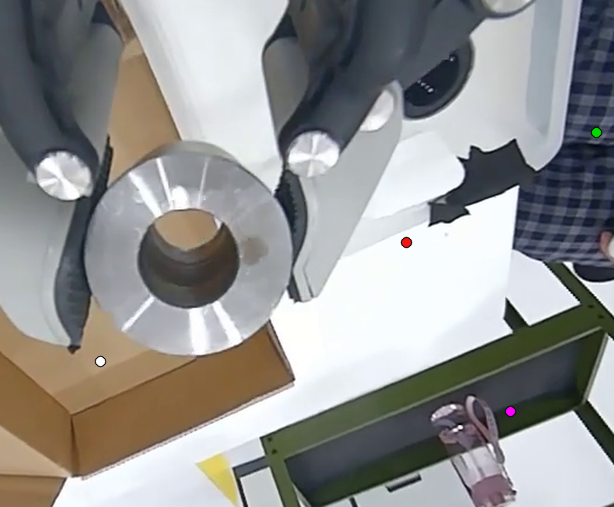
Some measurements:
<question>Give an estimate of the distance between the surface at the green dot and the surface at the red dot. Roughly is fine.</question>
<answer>267 millimeters</answer>
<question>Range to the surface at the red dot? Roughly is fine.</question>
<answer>526 millimeters</answer>
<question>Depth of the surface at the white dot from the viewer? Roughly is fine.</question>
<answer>457 millimeters</answer>
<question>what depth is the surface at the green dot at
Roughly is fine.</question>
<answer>656 millimeters</answer>
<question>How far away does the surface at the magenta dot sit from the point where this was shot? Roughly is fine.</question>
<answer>1301 millimeters</answer>
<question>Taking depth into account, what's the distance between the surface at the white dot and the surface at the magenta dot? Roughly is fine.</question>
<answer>1070 millimeters</answer>
